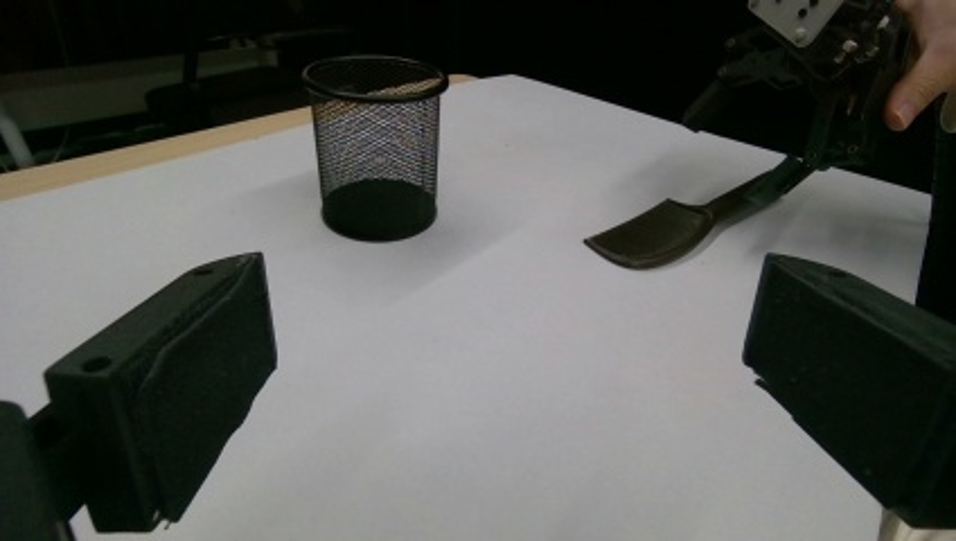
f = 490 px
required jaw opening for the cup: 76 millimeters
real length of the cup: 128 millimeters
